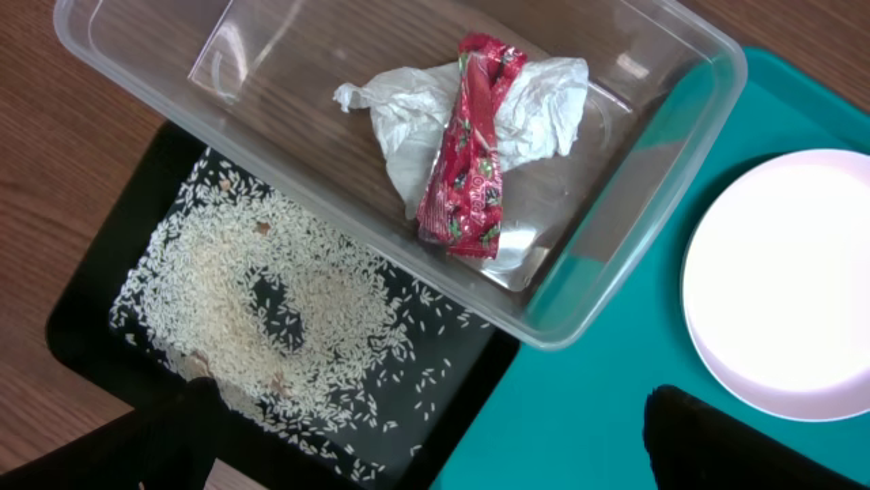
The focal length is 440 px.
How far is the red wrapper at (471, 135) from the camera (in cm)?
26.3
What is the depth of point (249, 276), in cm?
31.8
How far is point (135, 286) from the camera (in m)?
0.318
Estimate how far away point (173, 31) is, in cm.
28.2
